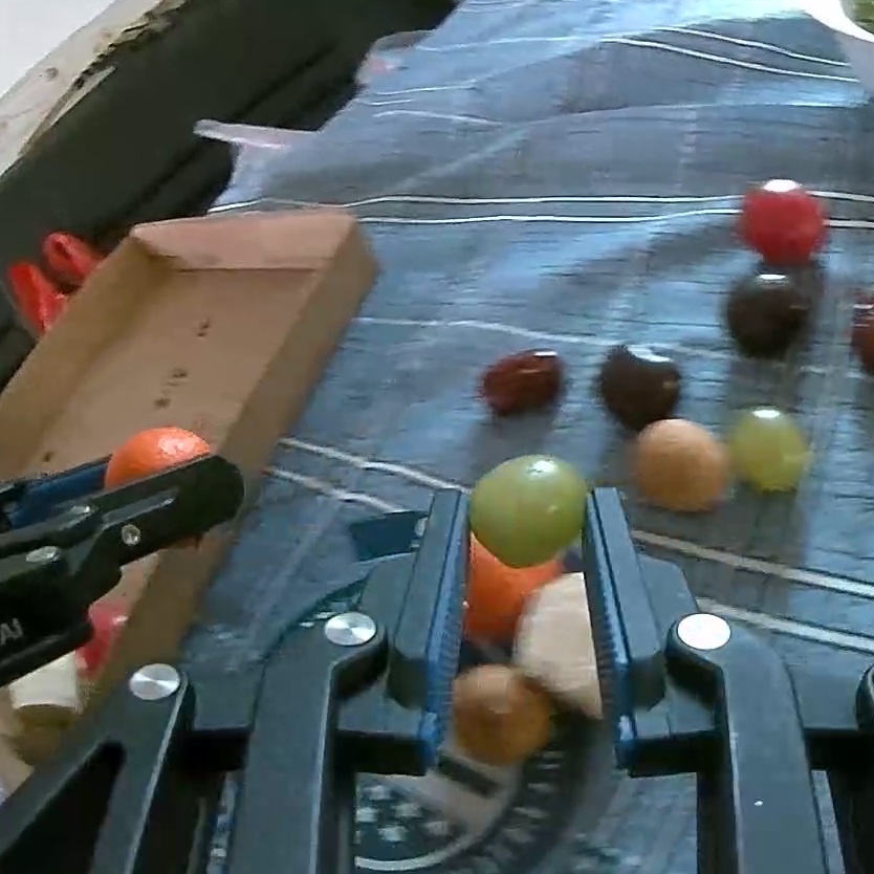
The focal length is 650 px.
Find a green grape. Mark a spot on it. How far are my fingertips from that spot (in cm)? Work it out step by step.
Where the fingertips would meet: at (524, 527), depth ≈ 12.9 cm
Green grape: at (530, 501), depth ≈ 11.7 cm
Ahead = object depth - fingertip depth = 11.7 - 12.9 = -1.2 cm
Right of the fingertips ≈ 0.1 cm
Down from the fingertips ≈ -0.8 cm
Total distance = √(ahead² + right² + down²) = √((-1.2)² + 0.1² + (-0.8)²) = 1.4 cm
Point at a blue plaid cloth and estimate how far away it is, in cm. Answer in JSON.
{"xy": [612, 70], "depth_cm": 35.0}
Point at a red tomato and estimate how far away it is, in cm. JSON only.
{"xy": [781, 222], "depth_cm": 21.5}
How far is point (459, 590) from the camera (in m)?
0.10
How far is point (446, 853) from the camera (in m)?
0.13
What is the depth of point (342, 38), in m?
1.12
